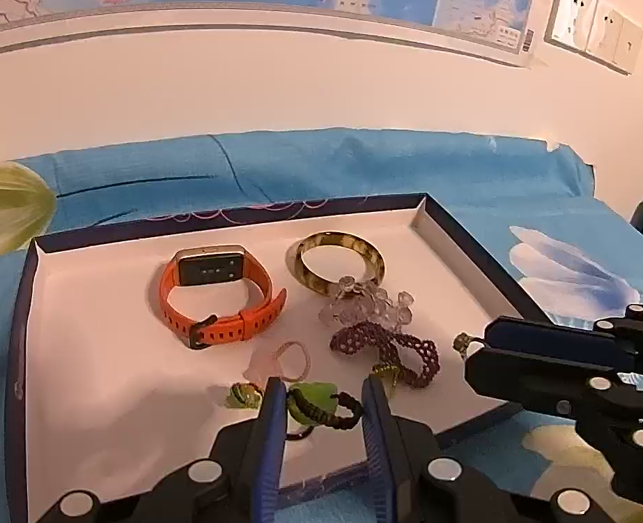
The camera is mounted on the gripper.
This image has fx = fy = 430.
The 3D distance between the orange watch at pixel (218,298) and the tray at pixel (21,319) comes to 0.119 metres.
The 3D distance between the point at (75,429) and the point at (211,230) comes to 0.157 metres.
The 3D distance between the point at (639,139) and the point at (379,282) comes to 0.738 metres.
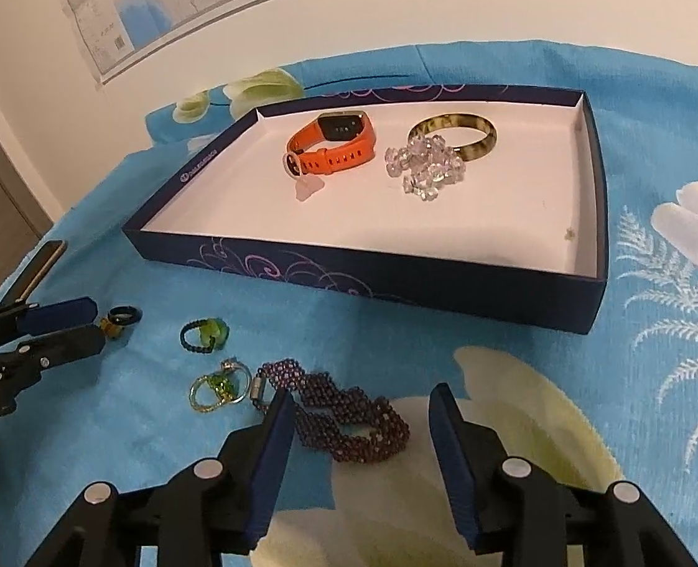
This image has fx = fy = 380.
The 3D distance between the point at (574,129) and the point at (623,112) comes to 0.087 metres.
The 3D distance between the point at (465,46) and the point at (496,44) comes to 0.029 metres.
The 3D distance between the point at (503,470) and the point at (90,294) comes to 0.318 metres.
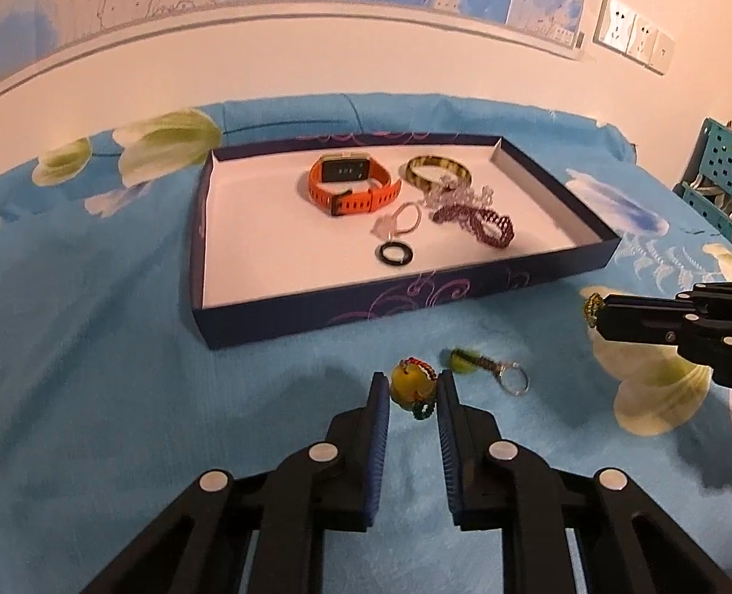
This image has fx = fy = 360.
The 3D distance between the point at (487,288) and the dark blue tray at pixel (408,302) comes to 0.054 metres.
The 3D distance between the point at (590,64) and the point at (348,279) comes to 0.540 metres.
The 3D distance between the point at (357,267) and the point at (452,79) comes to 0.319 metres.
